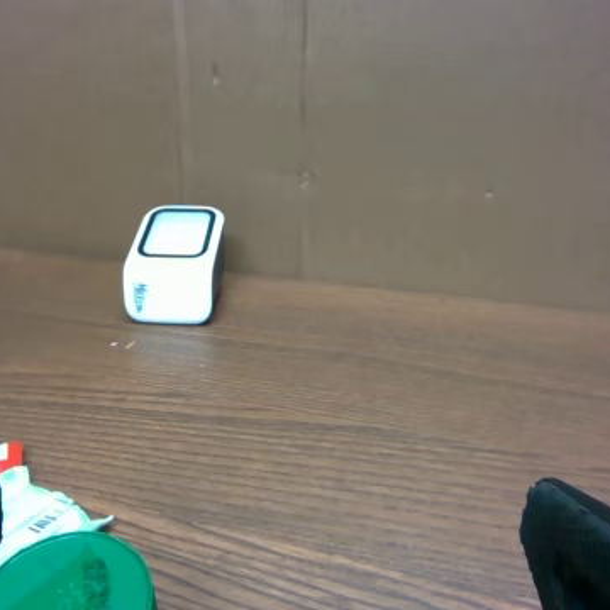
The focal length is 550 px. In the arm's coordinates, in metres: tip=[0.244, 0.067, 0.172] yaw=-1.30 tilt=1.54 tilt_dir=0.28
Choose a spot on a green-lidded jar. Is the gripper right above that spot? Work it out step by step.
Green-lidded jar: pixel (73, 575)
Going straight down, the gripper lands: below the picture
Offset right in the picture: about -0.069 m
Offset up in the picture: about 0.064 m
Picture right, in the arm's axes = (cos(yaw), sin(yaw)) = (cos(-1.30), sin(-1.30)) = (0.267, -0.964)
Picture up, in the arm's axes = (-sin(yaw), cos(yaw)) = (0.964, 0.267)
Move = offset right * picture right + offset up * picture up = -0.069 * (0.267, -0.964) + 0.064 * (0.964, 0.267) = (0.043, 0.084) m
Target = tip + move = (0.244, 0.067) + (0.043, 0.084) = (0.287, 0.151) m
Distance to move = sqrt(0.043^2 + 0.084^2) = 0.094 m
Lined up (within 0.02 m)? 0.094 >= 0.02, so no
